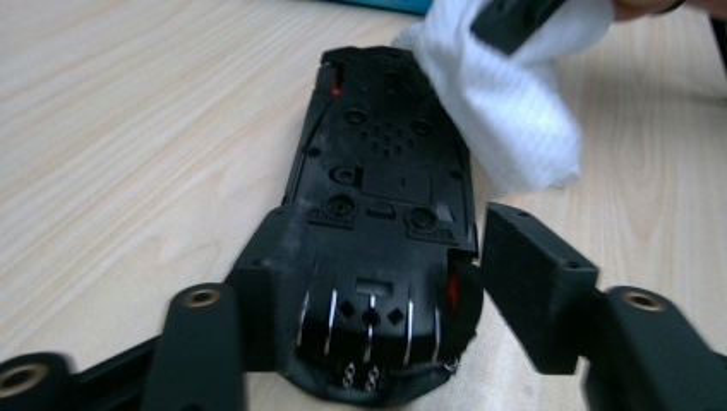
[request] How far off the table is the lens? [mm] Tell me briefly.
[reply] It's 133mm up.
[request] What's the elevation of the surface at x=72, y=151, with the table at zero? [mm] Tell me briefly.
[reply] Its height is 0mm.
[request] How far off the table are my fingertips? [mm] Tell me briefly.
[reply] I'd estimate 40mm.
